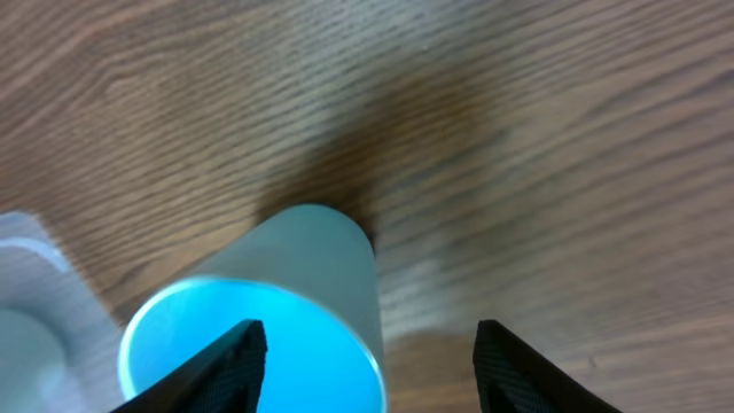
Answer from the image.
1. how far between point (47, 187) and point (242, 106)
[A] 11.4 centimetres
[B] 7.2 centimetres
A
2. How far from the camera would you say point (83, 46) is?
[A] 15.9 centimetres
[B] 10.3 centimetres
A
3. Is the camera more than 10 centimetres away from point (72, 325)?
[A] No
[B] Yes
B
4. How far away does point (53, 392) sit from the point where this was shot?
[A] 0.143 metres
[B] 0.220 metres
B
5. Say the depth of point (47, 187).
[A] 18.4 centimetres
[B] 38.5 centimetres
A
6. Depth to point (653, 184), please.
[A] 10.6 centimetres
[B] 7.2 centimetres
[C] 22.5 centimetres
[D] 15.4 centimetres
D
